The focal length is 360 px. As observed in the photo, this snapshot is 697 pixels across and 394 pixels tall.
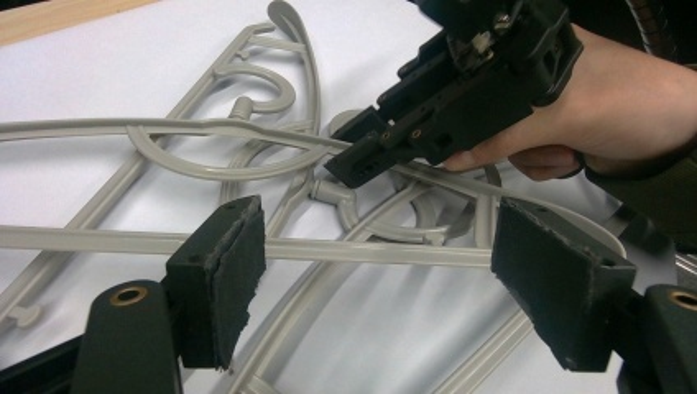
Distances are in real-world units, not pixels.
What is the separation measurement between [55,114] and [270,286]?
0.195 meters

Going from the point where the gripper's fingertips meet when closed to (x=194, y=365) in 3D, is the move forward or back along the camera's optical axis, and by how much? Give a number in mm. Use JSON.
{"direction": "back", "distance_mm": 41}

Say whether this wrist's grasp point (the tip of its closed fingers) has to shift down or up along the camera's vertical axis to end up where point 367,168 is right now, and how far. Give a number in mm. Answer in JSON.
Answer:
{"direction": "up", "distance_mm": 23}

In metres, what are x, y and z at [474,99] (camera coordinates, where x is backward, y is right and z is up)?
(-0.154, 0.055, 0.042)

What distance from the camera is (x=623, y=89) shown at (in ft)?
0.559

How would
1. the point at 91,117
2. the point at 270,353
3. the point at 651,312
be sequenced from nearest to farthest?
the point at 651,312, the point at 270,353, the point at 91,117

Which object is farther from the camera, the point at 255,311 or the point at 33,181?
the point at 33,181

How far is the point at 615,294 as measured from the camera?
69mm

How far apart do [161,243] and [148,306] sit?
115mm

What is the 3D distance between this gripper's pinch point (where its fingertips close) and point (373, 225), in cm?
10.7

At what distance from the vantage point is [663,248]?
9.98 inches

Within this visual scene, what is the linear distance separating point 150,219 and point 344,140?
12.2cm

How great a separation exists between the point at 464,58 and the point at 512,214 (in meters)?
0.101

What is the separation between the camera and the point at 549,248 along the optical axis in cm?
7.9

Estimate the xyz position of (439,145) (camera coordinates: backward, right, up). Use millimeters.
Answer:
(-174, 45, 25)

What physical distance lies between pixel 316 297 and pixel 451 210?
0.110 m

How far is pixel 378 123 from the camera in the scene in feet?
0.717

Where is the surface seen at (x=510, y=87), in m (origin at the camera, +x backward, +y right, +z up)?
(-0.149, 0.069, 0.046)

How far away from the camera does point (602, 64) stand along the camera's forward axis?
16.9 cm

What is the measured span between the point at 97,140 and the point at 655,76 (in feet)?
1.046

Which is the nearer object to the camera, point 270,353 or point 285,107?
point 270,353

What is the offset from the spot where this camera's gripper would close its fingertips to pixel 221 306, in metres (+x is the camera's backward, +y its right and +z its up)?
(0.041, -0.036, -0.015)

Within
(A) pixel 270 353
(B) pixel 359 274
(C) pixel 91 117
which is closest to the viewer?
(A) pixel 270 353

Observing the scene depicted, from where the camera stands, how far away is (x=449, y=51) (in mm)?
191

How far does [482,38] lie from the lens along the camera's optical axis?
0.150 meters

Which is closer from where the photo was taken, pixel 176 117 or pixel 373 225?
pixel 373 225

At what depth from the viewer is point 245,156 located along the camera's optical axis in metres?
0.234
